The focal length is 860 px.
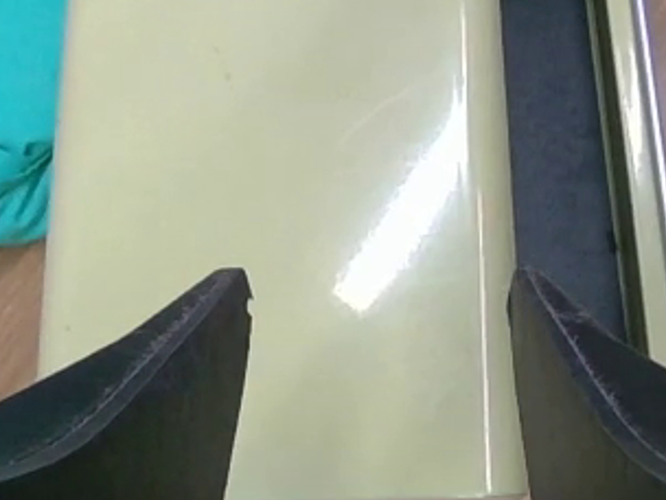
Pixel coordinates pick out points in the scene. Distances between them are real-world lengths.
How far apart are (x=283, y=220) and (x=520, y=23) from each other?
0.783ft

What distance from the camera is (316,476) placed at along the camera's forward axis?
25.1cm

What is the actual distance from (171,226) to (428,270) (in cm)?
8.0

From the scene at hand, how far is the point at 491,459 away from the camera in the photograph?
246mm

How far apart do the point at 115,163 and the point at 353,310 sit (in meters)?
0.09

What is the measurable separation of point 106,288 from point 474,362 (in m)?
0.11

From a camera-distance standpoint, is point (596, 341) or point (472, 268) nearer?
point (596, 341)

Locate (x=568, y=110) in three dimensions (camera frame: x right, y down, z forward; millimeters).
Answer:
(122, -72, 430)

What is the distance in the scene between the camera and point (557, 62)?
435 mm

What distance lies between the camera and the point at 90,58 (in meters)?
0.29

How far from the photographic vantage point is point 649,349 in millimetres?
347

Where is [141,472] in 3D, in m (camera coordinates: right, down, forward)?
(-0.020, 0.023, 0.095)

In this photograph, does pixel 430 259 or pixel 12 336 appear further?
pixel 12 336

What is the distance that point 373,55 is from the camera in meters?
0.27

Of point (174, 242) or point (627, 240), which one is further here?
point (627, 240)

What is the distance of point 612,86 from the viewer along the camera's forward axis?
0.39m

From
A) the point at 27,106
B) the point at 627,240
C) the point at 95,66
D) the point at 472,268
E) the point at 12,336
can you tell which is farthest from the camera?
the point at 12,336

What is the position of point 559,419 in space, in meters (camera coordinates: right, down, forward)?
(0.026, 0.020, 0.099)

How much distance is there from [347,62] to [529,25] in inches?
8.03

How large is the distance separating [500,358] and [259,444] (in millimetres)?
74

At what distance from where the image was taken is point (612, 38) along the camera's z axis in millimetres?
372

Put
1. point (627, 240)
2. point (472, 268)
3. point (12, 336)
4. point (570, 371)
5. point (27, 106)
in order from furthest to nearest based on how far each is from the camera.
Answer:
point (12, 336)
point (27, 106)
point (627, 240)
point (472, 268)
point (570, 371)

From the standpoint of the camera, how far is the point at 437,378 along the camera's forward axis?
0.25 metres
